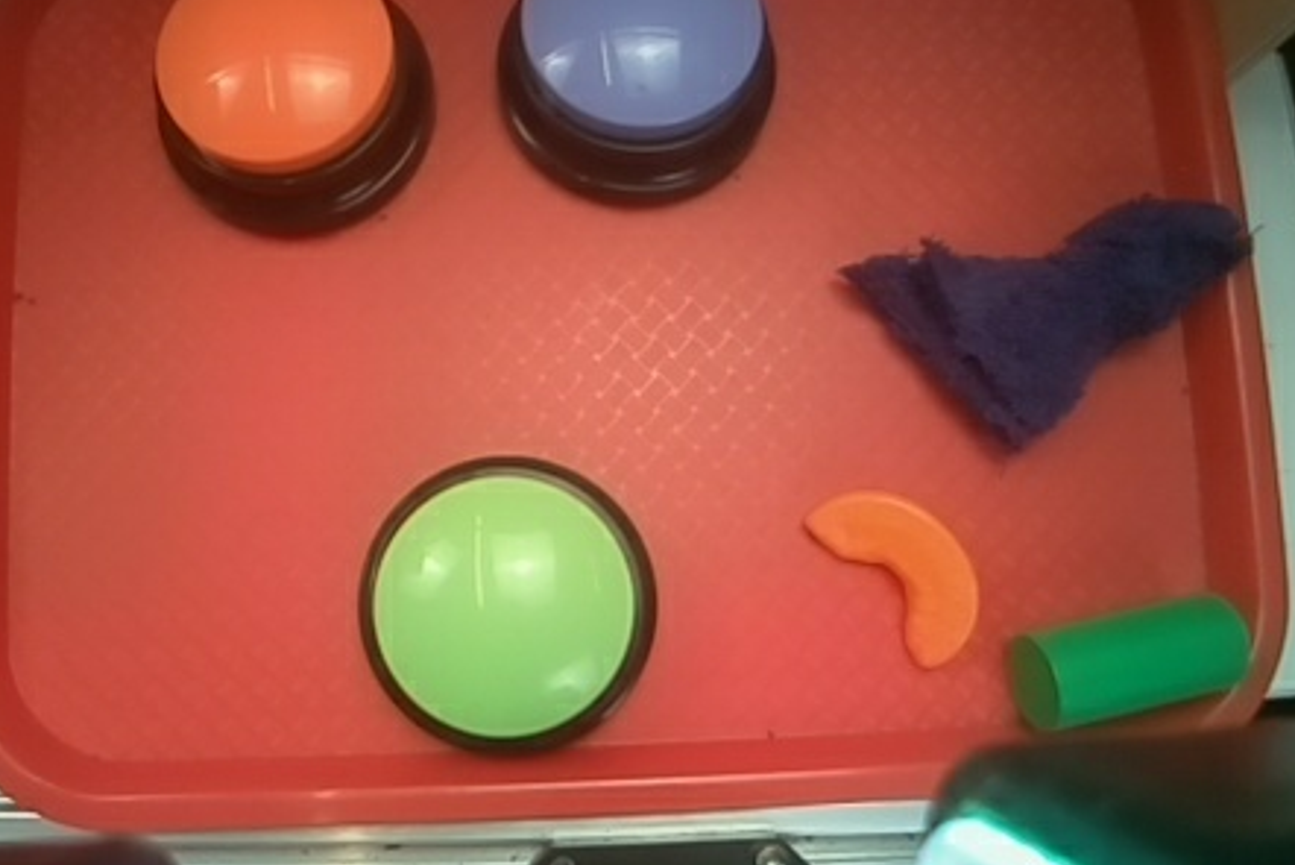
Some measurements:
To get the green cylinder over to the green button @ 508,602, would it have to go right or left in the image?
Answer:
Left
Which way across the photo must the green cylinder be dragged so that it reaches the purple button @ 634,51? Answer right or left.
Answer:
Left
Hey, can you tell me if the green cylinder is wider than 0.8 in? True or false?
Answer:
True
